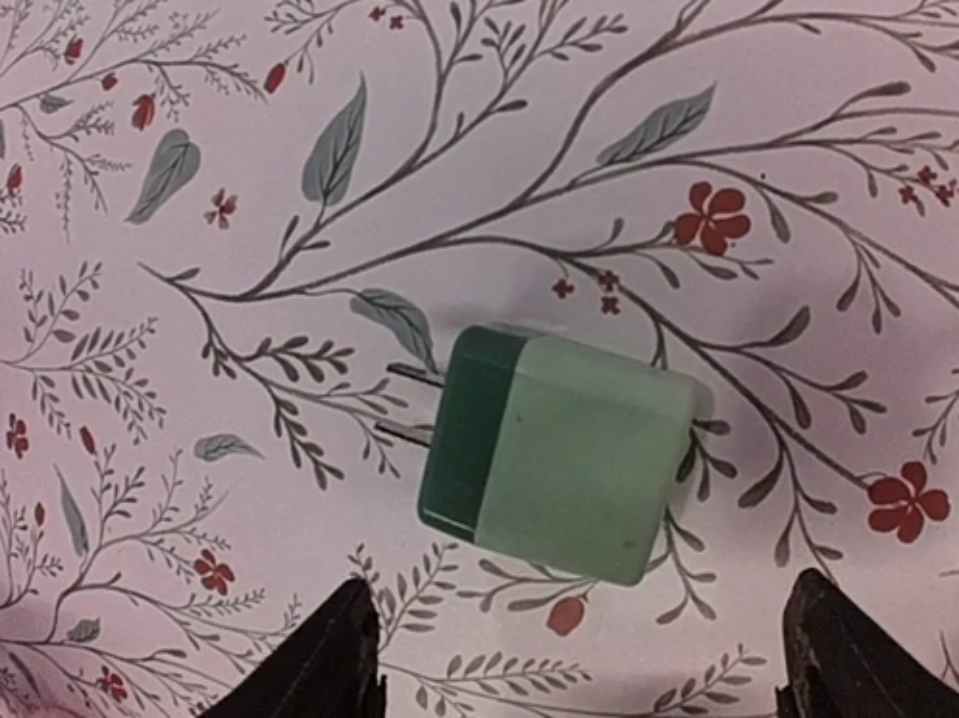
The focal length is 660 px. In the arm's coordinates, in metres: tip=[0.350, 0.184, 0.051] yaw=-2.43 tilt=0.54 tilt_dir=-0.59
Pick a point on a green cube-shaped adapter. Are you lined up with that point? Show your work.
Green cube-shaped adapter: pixel (561, 457)
Going straight down, the gripper lands at: (595, 574)
Offset right in the image ≈ -0.005 m
Offset up in the image ≈ 0.023 m
Image right, in the arm's axes = (cos(yaw), sin(yaw)) = (cos(-2.43), sin(-2.43)) = (-0.757, -0.653)
Image up, in the arm's axes = (-sin(yaw), cos(yaw)) = (0.653, -0.757)
Move = offset right · image right + offset up · image up = -0.005 · (-0.757, -0.653) + 0.023 · (0.653, -0.757) = (0.019, -0.014) m
Target = tip + move = (0.350, 0.184) + (0.019, -0.014) = (0.369, 0.170) m
Distance to move = √(0.019² + (-0.014)²) = 0.024 m
Lined up (within 0.02 m)? 0.024 ≥ 0.02, so no
